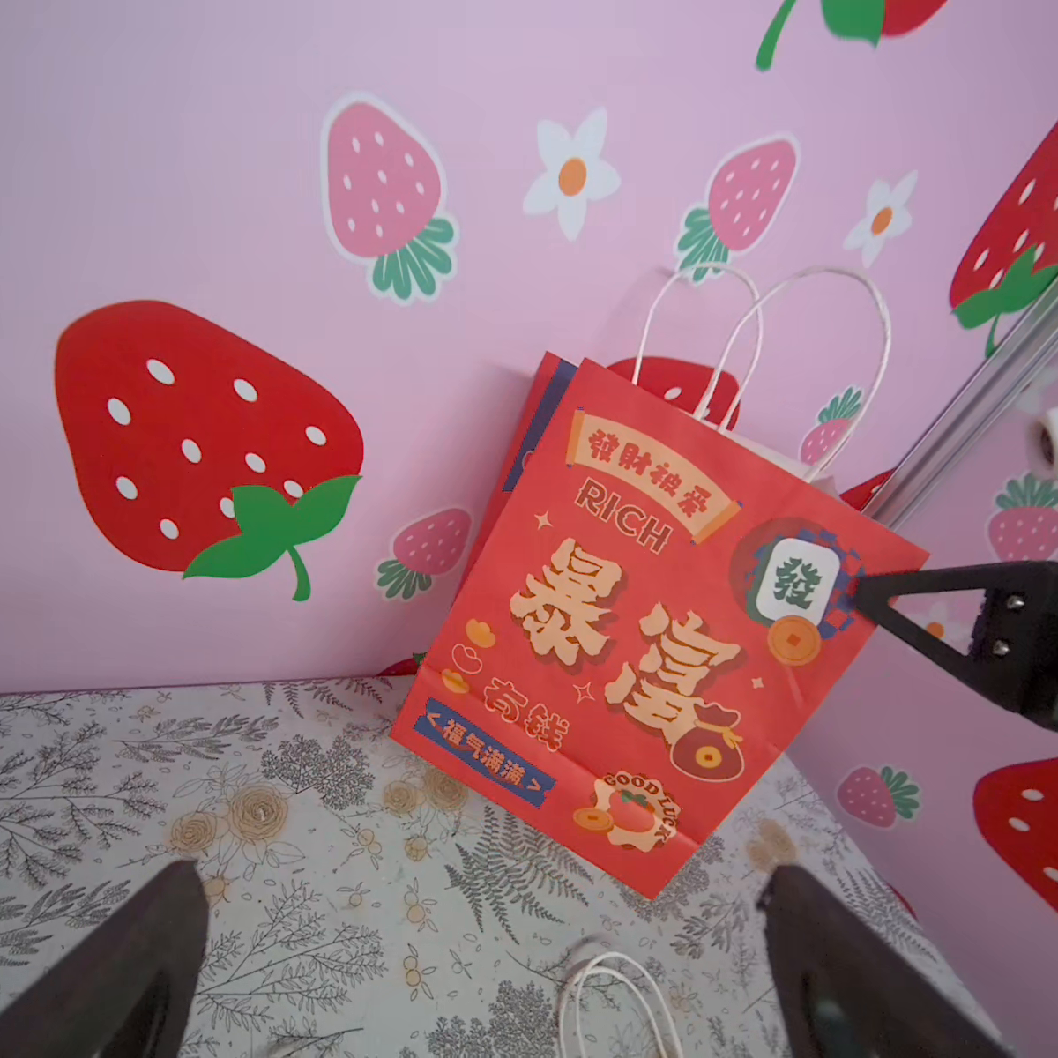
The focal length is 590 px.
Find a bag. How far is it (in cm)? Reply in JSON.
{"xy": [649, 641], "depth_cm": 35.8}
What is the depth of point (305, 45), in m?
0.26
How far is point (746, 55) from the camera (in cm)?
33.7
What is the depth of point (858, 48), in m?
0.36
